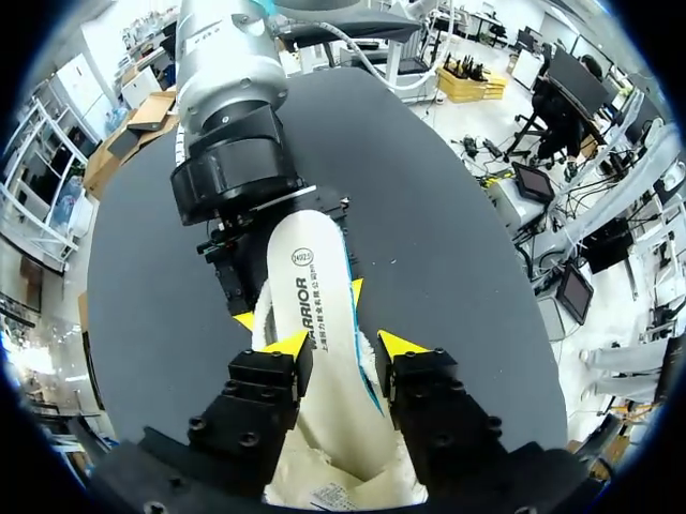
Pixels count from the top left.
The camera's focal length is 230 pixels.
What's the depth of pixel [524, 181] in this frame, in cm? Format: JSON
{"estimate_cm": 75.7}
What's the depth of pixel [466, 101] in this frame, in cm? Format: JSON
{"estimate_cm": 154.6}
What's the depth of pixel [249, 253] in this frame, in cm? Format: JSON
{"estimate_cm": 18.6}
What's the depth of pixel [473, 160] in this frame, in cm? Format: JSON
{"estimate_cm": 126.5}
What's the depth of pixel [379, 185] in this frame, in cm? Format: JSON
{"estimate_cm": 24.9}
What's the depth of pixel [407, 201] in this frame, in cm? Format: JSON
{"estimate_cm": 24.1}
